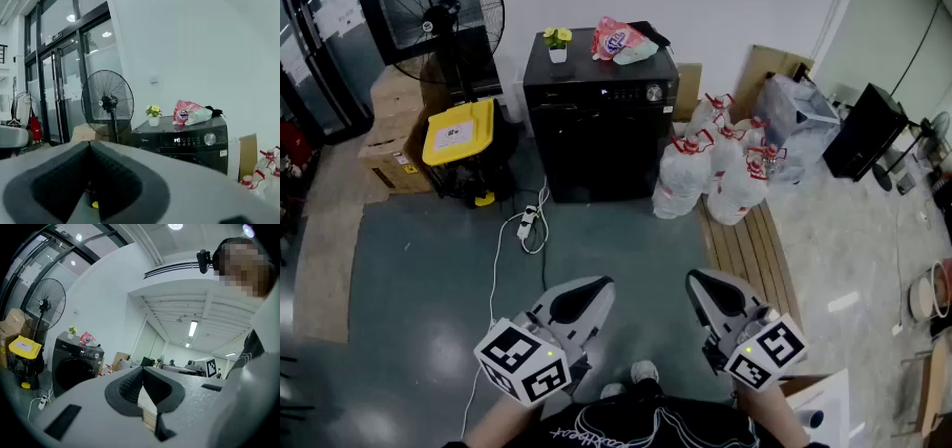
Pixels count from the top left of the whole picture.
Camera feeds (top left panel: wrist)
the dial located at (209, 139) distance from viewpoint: 0.8 m.
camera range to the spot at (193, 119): 0.9 m.
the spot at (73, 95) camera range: 2.5 m.
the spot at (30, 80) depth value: 3.1 m.
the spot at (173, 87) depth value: 1.6 m.
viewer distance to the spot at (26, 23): 2.8 m.
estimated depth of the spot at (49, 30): 2.6 m.
